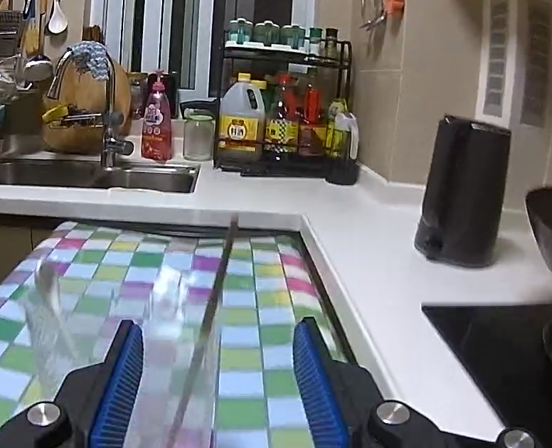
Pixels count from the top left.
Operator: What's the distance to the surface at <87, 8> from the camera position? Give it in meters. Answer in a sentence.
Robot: The z-distance from the camera to the surface at <87, 8> is 1.236 m.
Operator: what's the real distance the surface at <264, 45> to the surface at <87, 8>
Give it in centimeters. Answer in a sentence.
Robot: The actual distance between the surface at <264, 45> and the surface at <87, 8> is close to 62.4 cm.
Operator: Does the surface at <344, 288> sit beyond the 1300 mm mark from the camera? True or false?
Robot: False
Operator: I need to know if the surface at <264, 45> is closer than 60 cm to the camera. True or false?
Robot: False
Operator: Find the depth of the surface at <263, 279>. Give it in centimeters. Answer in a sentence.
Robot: The range from the camera to the surface at <263, 279> is 68.5 cm.
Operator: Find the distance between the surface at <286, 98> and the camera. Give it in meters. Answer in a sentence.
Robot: The camera is separated from the surface at <286, 98> by 1.239 m.
